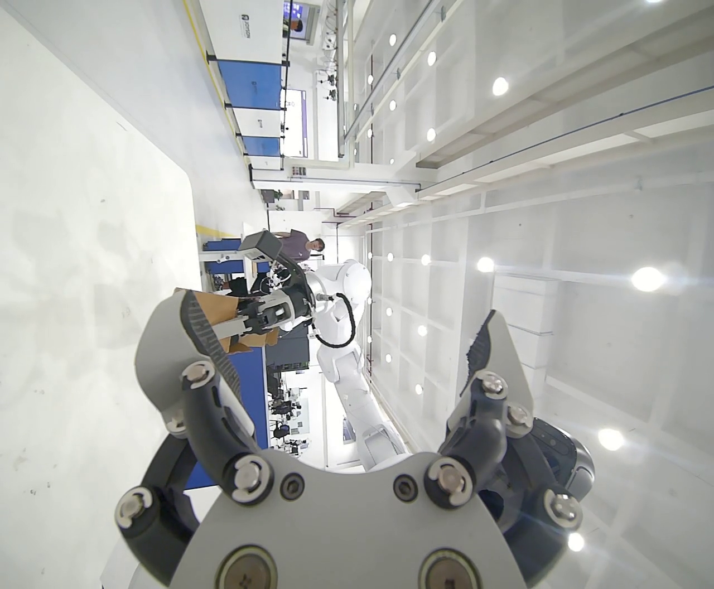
### is the camera less than 5000 millimeters away from the point at (170, 34)
Answer in JSON.
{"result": true}

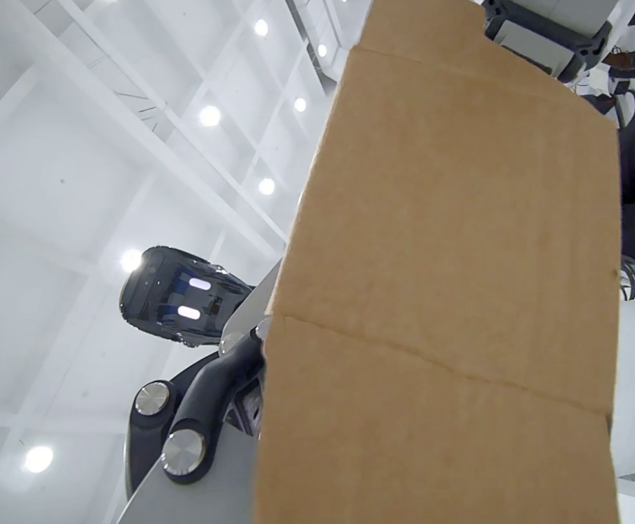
### is the camera less than 5000 millimeters away from the point at (82, 95)
Answer in JSON.
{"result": true}

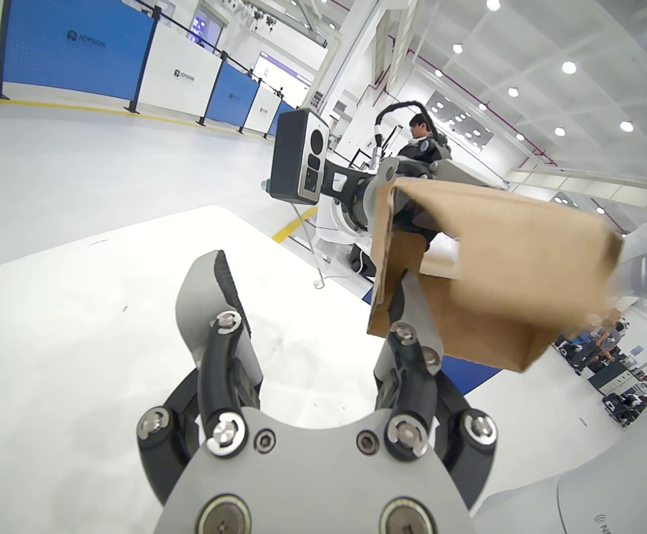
### is the camera less than 1000 millimeters away from the point at (245, 227)
Answer in JSON.
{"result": true}

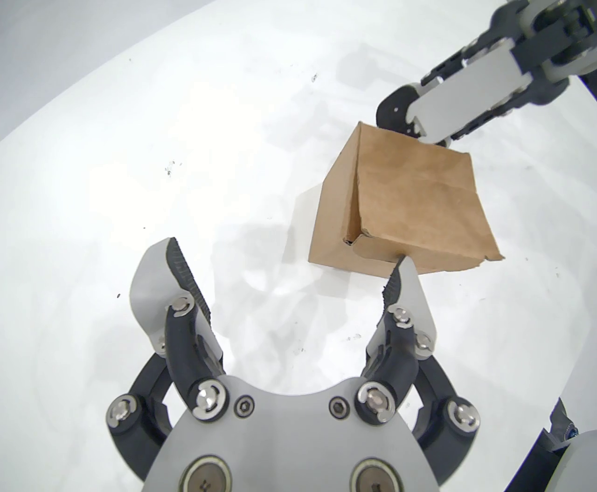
### is the camera less than 100 millimeters away from the point at (405, 58)
Answer in JSON.
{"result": false}

